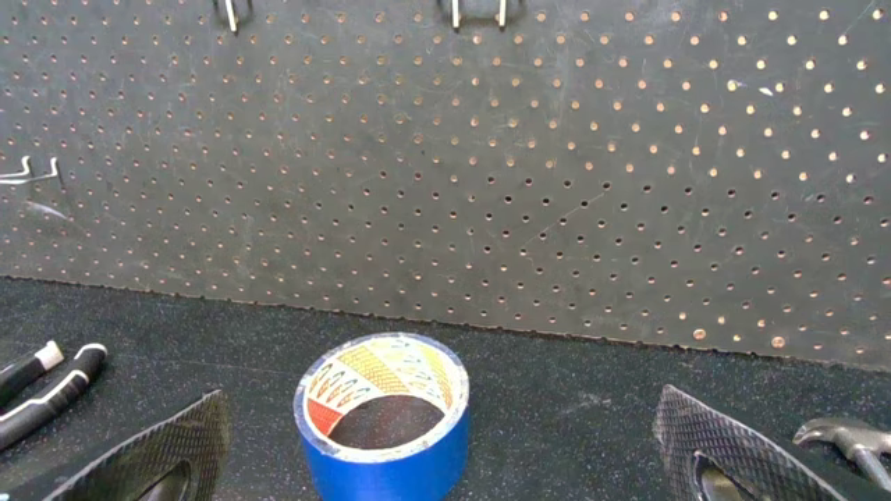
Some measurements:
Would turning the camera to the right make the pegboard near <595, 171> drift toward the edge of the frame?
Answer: no
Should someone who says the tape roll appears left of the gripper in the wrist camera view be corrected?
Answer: no
